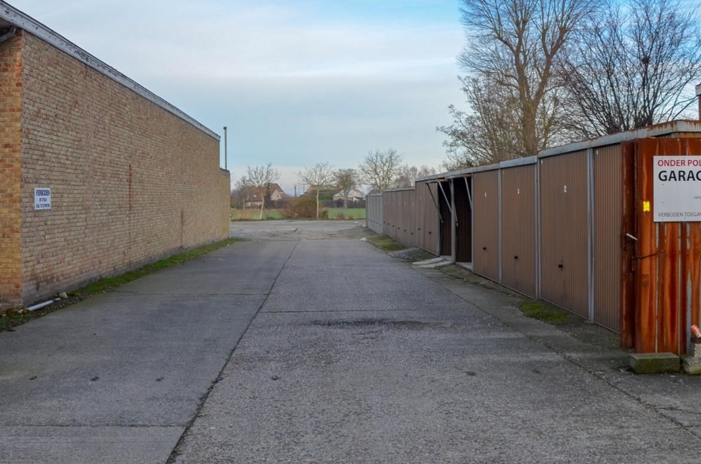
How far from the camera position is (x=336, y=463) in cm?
504

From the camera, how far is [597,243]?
1021cm

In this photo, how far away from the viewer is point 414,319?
11.3 meters

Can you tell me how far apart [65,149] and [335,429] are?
10.1 meters

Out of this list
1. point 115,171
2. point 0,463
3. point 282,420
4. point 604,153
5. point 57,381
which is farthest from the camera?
point 115,171

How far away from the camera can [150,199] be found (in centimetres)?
2096

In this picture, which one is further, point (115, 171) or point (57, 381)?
point (115, 171)

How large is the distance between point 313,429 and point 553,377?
2832 mm

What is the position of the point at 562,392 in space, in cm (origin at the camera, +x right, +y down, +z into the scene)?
(189, 142, 696)

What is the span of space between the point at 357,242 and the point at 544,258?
2365 centimetres

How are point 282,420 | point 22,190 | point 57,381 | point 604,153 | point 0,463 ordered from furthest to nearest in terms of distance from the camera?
point 22,190 > point 604,153 > point 57,381 > point 282,420 > point 0,463

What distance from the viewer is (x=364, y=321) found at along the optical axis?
11110mm

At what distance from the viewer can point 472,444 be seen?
5.45 m

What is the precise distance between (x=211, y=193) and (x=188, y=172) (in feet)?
18.6

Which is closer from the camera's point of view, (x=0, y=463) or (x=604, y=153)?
(x=0, y=463)

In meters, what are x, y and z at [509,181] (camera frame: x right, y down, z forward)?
(3.10, -1.00, 14.86)

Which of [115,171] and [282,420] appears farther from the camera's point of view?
[115,171]

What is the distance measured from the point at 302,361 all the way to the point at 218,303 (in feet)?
16.9

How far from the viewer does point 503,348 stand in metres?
9.05

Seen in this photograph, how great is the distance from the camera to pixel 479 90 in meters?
37.3

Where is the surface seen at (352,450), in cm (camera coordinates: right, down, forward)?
(1, 149, 531)

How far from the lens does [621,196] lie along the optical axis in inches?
342

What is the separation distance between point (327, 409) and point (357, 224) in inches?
2203
